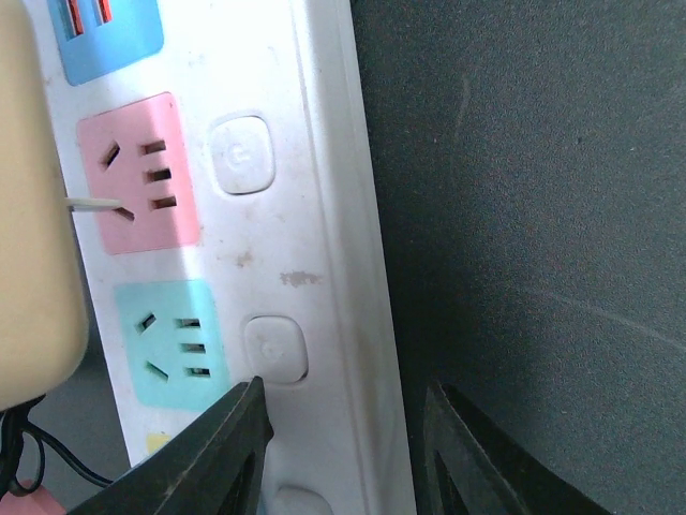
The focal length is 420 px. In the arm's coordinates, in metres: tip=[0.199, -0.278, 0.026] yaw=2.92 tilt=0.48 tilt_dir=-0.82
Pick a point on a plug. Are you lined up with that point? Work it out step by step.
Plug: at (27, 236)
Going straight down, the gripper lands at: (346, 405)
Gap right in the image ≈ -0.027 m
Gap up in the image ≈ 0.042 m
Image right, in the arm's axes = (cos(yaw), sin(yaw)) = (cos(2.92), sin(2.92)) = (-0.976, 0.220)
Image up, in the arm's axes = (-sin(yaw), cos(yaw)) = (-0.220, -0.976)
Move = gap right * image right + gap up * image up = -0.027 * (-0.976, 0.220) + 0.042 * (-0.220, -0.976) = (0.017, -0.047) m
New position = tip + move = (0.199, -0.278) + (0.017, -0.047) = (0.216, -0.325) m
Distance to move = sqrt(0.017^2 + (-0.047)^2) = 0.050 m
Lined up (within 0.02 m)? 0.050 >= 0.02, so no
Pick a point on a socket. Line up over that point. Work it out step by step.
Socket: at (322, 236)
Going straight down, the gripper lands at: (346, 405)
Gap right in the image ≈ -0.002 m
Gap up in the image ≈ 0.040 m
Image right, in the arm's axes = (cos(yaw), sin(yaw)) = (cos(2.92), sin(2.92)) = (-0.976, 0.220)
Image up, in the arm's axes = (-sin(yaw), cos(yaw)) = (-0.220, -0.976)
Move = gap right * image right + gap up * image up = -0.002 * (-0.976, 0.220) + 0.040 * (-0.220, -0.976) = (-0.007, -0.039) m
New position = tip + move = (0.199, -0.278) + (-0.007, -0.039) = (0.192, -0.317) m
Distance to move = sqrt((-0.007)^2 + (-0.039)^2) = 0.040 m
Lined up already (within 0.02 m)? 0.040 >= 0.02, so no
